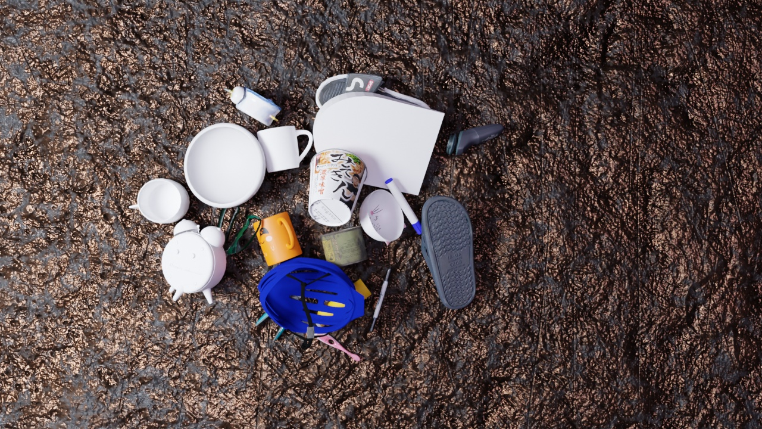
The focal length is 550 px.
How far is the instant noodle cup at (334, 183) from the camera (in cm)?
112.6
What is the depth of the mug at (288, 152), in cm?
117.3
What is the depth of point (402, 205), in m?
1.199
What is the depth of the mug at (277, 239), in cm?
115.4
